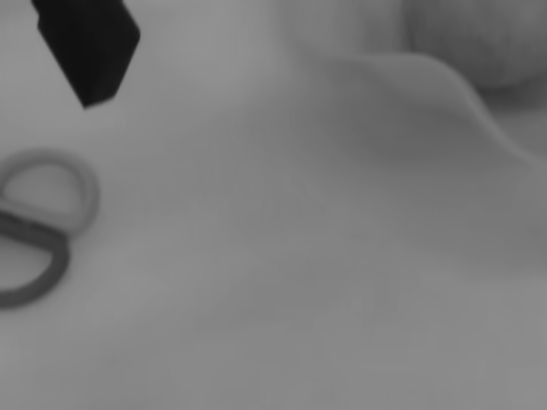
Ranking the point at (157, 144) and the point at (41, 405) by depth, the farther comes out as the point at (157, 144).
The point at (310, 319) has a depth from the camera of 9.6 inches.
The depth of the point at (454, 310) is 9.7 inches.
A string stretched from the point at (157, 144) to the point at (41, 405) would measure 3.6 inches.
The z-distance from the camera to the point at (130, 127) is 11.1 inches.
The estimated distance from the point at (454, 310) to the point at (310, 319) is 1.6 inches.
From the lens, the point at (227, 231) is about 10.2 inches away.
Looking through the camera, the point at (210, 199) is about 10.5 inches away.
